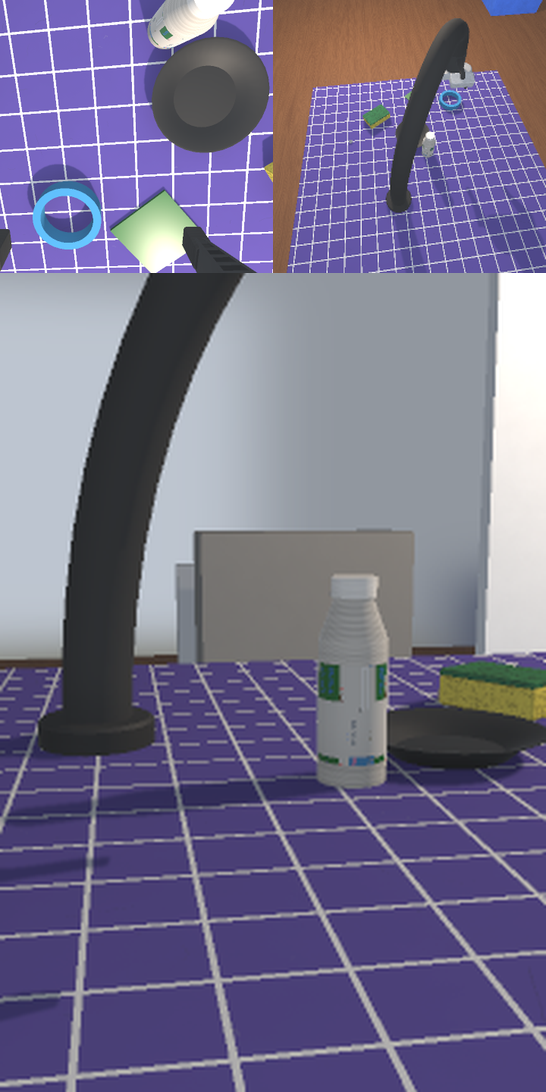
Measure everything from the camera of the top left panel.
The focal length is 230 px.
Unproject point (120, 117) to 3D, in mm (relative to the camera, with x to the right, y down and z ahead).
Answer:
(-24, -26, 322)

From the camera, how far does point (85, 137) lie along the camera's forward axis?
0.322 m

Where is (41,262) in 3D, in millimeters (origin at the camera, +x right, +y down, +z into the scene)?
(-156, 207, 361)

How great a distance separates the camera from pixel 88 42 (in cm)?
29.3

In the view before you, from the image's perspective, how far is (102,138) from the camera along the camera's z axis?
326 mm

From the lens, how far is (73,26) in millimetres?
286

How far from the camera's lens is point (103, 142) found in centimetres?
32.7

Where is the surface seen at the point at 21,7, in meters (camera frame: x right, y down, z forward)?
(-0.144, -0.161, 0.271)

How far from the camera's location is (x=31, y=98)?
0.980ft

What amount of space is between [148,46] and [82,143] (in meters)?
0.155

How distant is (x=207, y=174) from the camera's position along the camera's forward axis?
0.359 meters

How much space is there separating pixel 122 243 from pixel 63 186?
0.452 ft

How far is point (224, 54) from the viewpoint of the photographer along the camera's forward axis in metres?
0.310

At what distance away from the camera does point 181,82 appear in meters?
0.318
